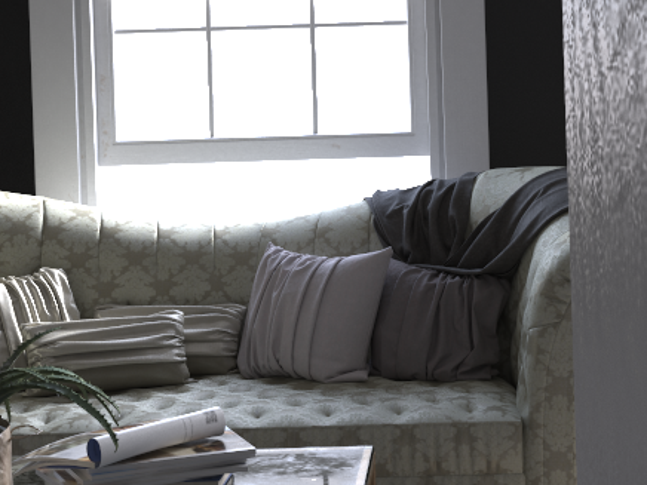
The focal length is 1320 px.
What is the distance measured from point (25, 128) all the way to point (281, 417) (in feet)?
7.26

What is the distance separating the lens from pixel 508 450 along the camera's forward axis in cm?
380

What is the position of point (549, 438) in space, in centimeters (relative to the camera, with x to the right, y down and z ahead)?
(65, 56, 379)

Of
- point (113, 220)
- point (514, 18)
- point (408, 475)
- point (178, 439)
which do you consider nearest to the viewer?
point (178, 439)

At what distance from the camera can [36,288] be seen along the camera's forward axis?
466 cm

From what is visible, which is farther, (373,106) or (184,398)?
(373,106)

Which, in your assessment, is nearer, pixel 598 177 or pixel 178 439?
pixel 598 177

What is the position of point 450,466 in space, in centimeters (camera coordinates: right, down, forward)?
(37, 65, 383)

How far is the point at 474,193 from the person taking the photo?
464 cm

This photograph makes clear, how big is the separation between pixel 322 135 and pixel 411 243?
0.91 metres

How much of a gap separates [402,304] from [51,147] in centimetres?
179

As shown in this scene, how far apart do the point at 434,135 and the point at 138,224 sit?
1235mm

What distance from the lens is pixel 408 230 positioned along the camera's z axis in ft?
15.3

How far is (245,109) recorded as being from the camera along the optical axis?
5447 millimetres

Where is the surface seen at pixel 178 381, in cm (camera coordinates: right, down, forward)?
(-47, 46, 445)

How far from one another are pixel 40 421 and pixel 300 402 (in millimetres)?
778

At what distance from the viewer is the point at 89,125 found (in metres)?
5.43

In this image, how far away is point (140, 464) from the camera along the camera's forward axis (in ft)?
8.29

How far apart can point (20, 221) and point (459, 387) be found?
175 centimetres

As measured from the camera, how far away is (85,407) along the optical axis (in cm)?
222

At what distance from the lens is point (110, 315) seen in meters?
4.74

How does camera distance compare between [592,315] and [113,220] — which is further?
[113,220]

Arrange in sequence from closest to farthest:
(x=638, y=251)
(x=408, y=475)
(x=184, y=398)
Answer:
(x=638, y=251)
(x=408, y=475)
(x=184, y=398)
